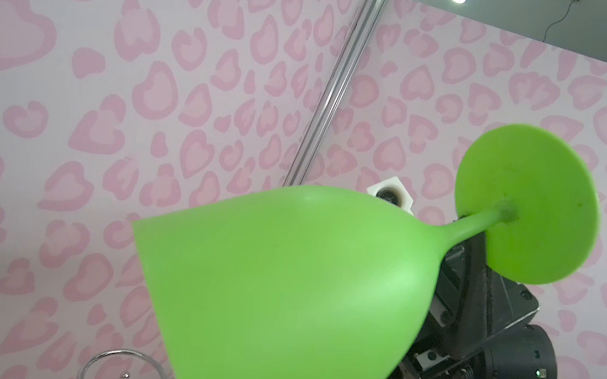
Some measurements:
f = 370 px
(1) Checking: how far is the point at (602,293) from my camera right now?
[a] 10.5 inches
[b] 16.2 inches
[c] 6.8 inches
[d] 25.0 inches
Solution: d
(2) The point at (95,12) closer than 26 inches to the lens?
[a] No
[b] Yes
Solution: b
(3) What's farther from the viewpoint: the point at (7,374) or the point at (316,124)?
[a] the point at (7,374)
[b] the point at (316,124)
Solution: b
